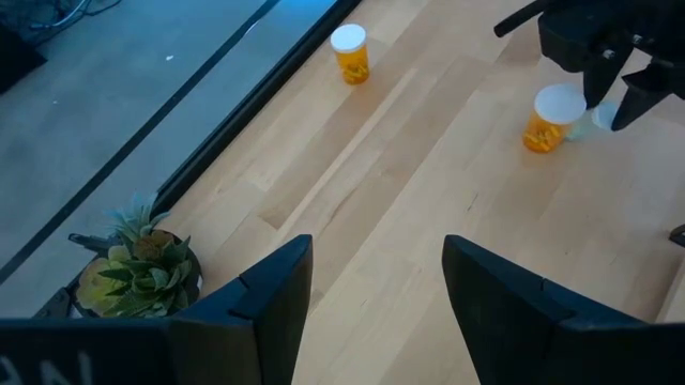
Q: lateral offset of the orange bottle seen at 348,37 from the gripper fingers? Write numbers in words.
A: eight millimetres left
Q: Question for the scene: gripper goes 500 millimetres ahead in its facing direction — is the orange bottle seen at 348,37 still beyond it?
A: no
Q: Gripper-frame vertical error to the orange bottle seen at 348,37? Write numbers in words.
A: ninety-four millimetres up
